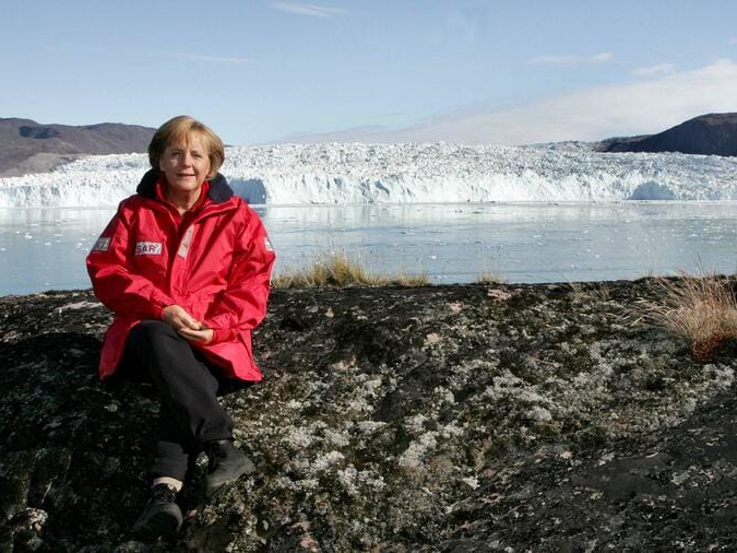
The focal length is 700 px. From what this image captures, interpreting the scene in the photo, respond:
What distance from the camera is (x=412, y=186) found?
35.1m

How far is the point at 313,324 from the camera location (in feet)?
10.4

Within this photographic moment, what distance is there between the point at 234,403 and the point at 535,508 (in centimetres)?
115

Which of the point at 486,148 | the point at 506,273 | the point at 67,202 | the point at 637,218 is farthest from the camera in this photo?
the point at 486,148

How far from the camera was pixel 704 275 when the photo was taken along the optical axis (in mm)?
3951

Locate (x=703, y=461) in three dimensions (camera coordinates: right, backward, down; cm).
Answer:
(96, -200, 53)

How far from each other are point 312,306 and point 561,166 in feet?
126

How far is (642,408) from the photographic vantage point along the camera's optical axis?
244 centimetres

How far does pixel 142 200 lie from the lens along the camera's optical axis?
269cm

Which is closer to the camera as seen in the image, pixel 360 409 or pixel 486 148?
pixel 360 409

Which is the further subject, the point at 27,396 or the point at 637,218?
the point at 637,218

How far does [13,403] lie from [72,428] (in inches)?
15.6

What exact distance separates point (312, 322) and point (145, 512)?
4.33ft

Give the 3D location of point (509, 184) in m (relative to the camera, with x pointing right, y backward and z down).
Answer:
(7.49, -37.20, -4.90)

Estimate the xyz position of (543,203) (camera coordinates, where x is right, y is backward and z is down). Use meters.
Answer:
(9.07, -36.27, -3.77)

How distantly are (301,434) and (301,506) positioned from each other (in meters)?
0.34

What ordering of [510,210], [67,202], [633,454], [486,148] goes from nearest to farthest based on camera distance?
1. [633,454]
2. [510,210]
3. [67,202]
4. [486,148]

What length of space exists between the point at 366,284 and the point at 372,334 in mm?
2591

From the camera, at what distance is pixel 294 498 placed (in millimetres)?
2125

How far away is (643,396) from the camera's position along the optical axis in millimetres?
2520

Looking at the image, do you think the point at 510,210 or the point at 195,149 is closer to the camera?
the point at 195,149

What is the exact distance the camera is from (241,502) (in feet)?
6.94

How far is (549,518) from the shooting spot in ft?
6.21
